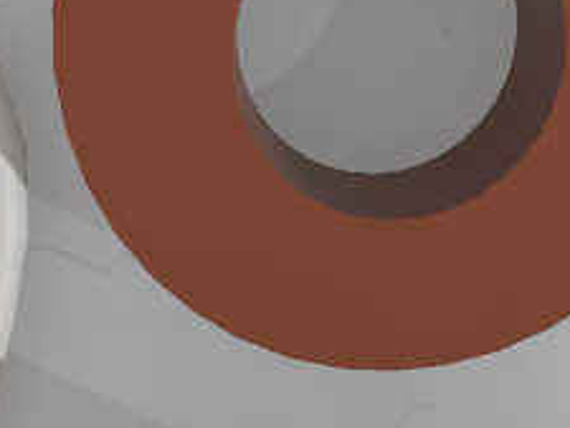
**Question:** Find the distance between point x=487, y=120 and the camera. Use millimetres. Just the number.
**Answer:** 114

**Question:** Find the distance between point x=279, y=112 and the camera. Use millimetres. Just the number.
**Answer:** 115

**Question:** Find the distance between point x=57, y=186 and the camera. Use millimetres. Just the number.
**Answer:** 116

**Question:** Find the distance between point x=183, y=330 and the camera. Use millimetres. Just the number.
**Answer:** 122

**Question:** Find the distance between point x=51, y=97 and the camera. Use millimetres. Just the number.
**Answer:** 113

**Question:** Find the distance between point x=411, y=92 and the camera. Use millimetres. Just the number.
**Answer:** 114

